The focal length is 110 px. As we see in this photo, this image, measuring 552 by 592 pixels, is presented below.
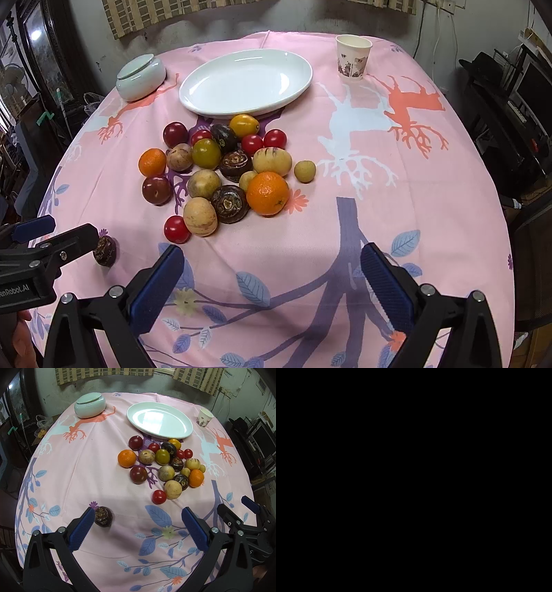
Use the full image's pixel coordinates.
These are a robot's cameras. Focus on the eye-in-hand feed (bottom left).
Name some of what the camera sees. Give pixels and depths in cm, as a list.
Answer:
- lone dark fruit (103, 516): 19.0 cm

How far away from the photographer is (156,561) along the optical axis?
0.555 ft

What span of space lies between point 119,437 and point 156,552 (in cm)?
31.9

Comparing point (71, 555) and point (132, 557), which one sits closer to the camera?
point (71, 555)

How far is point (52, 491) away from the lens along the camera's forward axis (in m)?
0.210

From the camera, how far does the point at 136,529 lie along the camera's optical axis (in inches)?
7.98

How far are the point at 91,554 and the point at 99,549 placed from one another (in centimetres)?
2.2

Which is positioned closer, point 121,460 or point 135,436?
point 121,460

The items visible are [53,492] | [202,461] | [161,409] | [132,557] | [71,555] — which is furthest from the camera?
[161,409]

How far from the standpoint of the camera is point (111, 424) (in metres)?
0.330

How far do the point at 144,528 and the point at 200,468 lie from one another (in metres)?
0.225

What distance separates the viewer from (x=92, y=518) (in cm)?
10.1

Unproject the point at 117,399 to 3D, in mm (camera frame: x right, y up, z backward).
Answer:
(-103, 392, -415)

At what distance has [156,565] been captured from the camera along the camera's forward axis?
165 millimetres

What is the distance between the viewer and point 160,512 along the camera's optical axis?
0.734 feet

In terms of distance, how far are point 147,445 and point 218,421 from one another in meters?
0.577

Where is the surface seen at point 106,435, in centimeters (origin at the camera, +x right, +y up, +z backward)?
(-10.0, 13.5, -30.9)

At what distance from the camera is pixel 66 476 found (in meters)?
0.234
